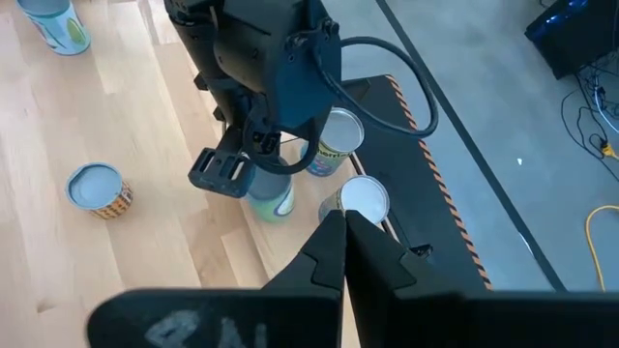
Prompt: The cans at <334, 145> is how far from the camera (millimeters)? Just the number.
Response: 424

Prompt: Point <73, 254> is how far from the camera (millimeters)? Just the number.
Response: 420

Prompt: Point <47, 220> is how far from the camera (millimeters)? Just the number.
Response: 426

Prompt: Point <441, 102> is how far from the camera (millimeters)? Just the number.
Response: 1901

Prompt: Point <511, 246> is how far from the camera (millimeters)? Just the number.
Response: 1668

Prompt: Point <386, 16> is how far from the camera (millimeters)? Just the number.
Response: 2042

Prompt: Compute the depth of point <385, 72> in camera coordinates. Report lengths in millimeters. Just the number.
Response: 1855

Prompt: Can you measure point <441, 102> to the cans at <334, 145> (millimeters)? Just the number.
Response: 1711

